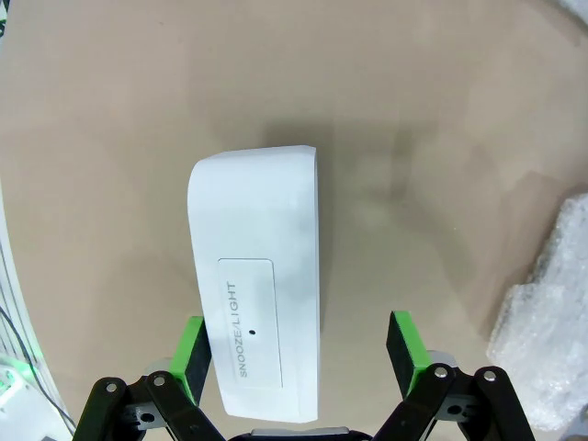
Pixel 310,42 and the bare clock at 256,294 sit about 0.13 m from each other.
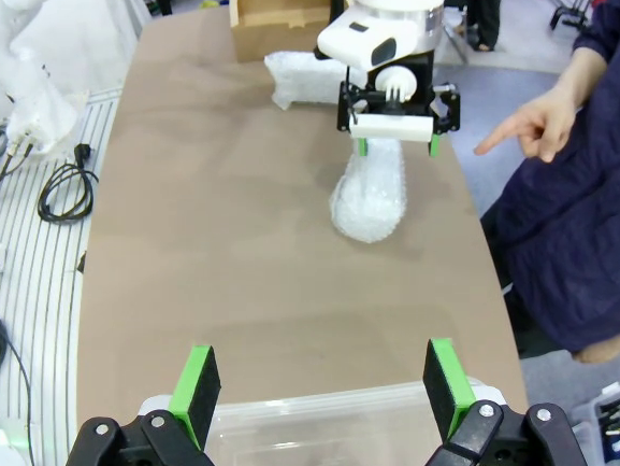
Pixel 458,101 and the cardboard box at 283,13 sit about 0.57 m from each other.
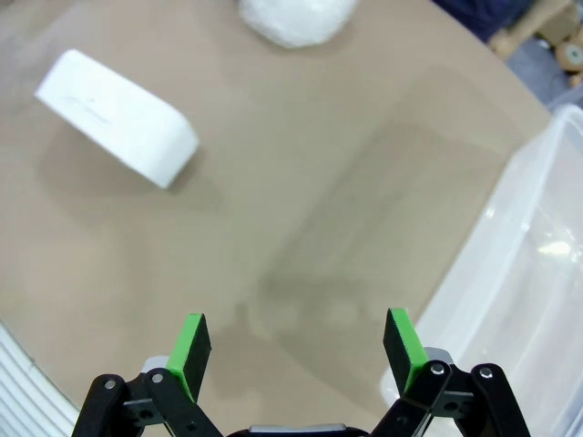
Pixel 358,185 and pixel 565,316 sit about 0.31 m from each other.
